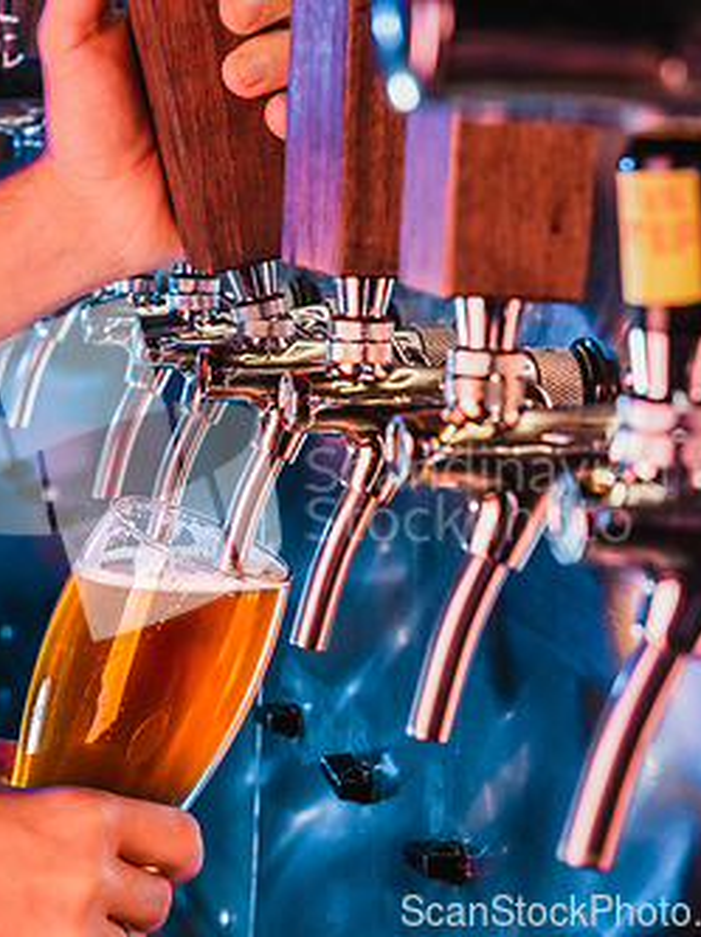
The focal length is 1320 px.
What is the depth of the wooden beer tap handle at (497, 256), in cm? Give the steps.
Opposite edges: (493, 115), (445, 743)
True size ≈ 24.6 cm
Size in the image = sqrt((493 - 445)^2 + (743 - 115)^2) = 630 px
Distance from the camera = focal length * true size / size in the image = 1320 * 24.6 / 630 = 51.5 cm
